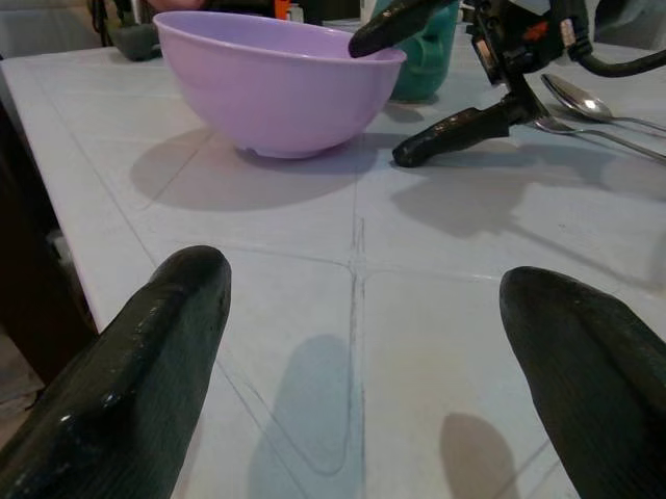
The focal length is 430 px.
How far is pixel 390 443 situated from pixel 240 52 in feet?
0.616

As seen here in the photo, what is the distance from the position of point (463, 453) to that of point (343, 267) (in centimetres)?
9.6

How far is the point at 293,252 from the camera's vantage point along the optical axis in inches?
8.17

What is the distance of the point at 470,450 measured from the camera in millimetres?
125

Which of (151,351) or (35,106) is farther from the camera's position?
(35,106)

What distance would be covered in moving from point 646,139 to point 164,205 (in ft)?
1.230

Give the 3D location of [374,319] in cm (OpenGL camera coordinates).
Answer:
(1.5, -2.8, -17.0)

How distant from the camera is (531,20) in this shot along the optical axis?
240 mm

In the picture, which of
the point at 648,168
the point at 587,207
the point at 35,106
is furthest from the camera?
the point at 35,106

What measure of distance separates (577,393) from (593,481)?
13 millimetres

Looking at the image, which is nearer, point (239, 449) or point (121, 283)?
point (239, 449)

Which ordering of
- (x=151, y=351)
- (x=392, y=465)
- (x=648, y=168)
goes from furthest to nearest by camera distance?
(x=648, y=168)
(x=392, y=465)
(x=151, y=351)

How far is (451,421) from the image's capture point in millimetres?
133

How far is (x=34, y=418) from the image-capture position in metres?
0.054

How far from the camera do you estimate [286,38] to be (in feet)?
1.067

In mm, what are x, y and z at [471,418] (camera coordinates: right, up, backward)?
(43, -54, -134)

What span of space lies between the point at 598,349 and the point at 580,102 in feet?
1.302

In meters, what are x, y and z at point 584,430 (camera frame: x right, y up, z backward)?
(0.040, -0.030, -0.069)

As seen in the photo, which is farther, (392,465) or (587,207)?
(587,207)

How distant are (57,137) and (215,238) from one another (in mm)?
206

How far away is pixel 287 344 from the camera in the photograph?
0.158 metres

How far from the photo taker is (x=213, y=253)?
0.093 m

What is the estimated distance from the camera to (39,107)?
0.386 meters
